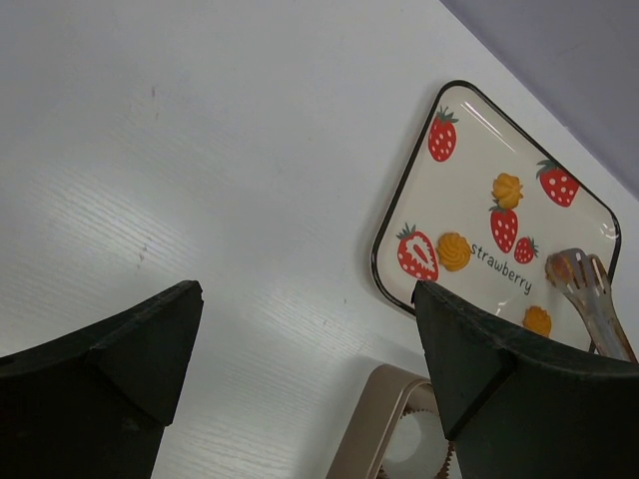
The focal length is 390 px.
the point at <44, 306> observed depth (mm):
273
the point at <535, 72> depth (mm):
482
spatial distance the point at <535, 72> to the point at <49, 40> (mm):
511
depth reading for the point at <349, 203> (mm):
380
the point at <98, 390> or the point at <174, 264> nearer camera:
point at <98, 390>
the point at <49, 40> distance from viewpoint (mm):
285
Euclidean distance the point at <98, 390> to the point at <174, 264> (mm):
241
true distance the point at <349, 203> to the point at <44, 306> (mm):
261
